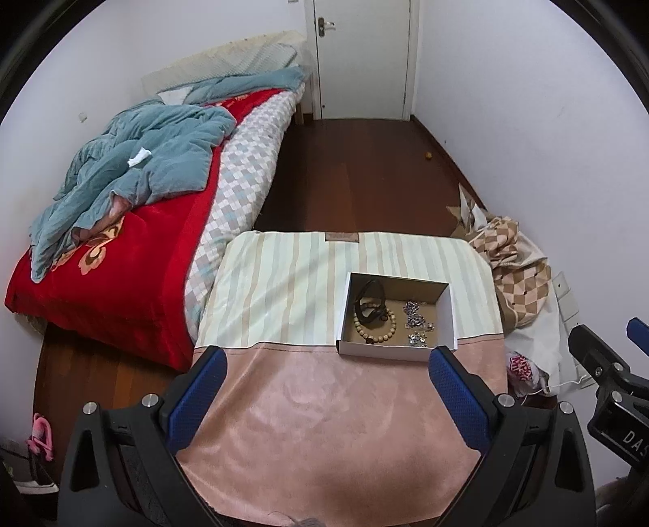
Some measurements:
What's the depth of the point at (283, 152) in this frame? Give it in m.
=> I'd estimate 1.67 meters.
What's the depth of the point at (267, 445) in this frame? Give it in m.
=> I'd estimate 0.31 meters.
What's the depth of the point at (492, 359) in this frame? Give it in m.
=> I'd estimate 0.37 meters.
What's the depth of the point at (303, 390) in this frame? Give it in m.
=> I'd estimate 0.37 meters.
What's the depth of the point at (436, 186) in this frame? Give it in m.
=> I'd estimate 1.40 meters.
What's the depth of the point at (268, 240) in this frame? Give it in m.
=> I'd estimate 0.55 meters.
